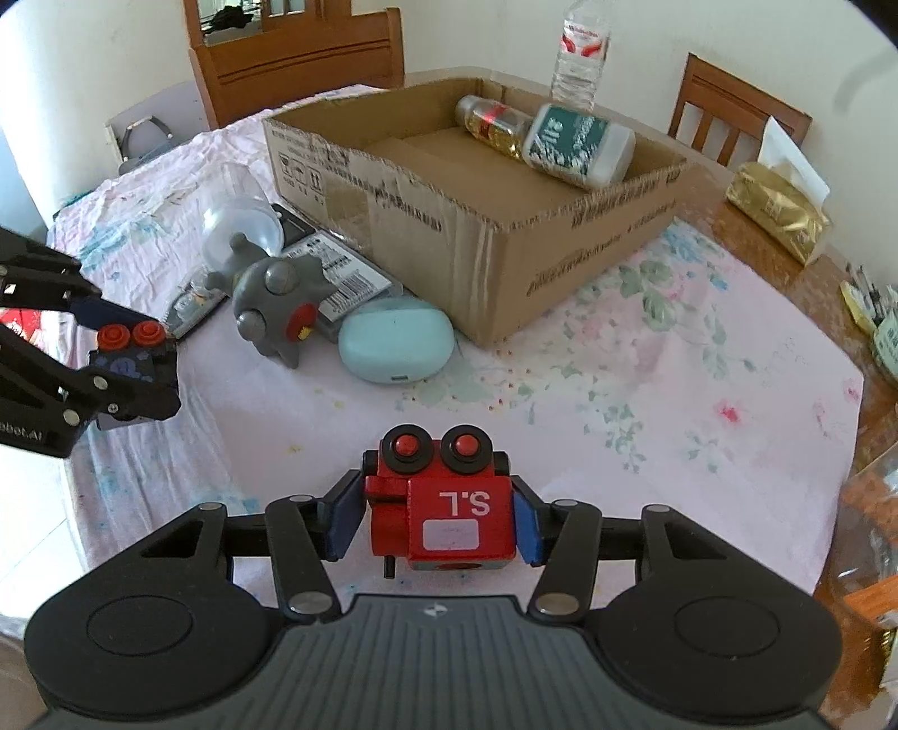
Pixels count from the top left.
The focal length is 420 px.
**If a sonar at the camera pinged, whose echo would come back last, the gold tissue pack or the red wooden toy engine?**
the gold tissue pack

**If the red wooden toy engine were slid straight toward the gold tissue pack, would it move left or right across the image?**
right

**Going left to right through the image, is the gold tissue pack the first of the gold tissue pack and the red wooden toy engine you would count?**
no

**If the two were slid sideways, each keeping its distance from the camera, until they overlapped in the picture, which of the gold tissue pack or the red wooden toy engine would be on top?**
the red wooden toy engine

